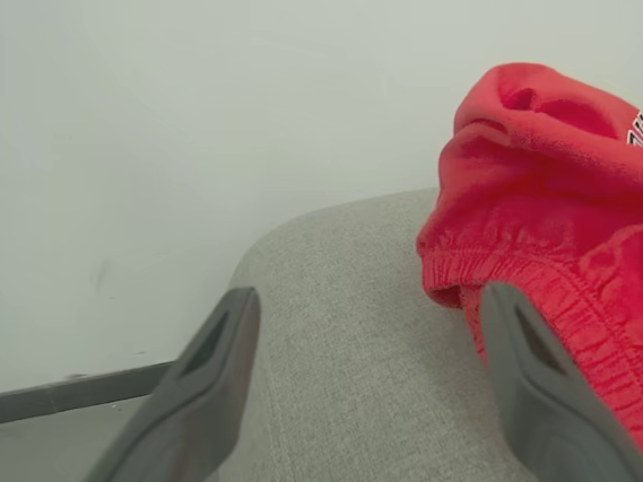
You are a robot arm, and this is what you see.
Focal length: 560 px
(1) Report the depth value at the point at column 593, row 10. Answer in centimetres.
Solution: 66.5 cm.
(2) What's the camera-distance offset of the point at column 346, row 274 beyond the shorts at column 633, row 253 in centimetres?
Solution: 16.5 cm.
(3) What depth would a depth sensor at the camera report for the point at column 151, row 317 in centimetres?
Solution: 72.3 cm.
(4) What depth would a depth sensor at the camera report for the point at column 608, row 386 in centimetres?
Solution: 15.0 cm.
(5) Less than 10 cm from the camera: is that where the point at column 416, row 370 is? Reply YES or NO.
Solution: NO.
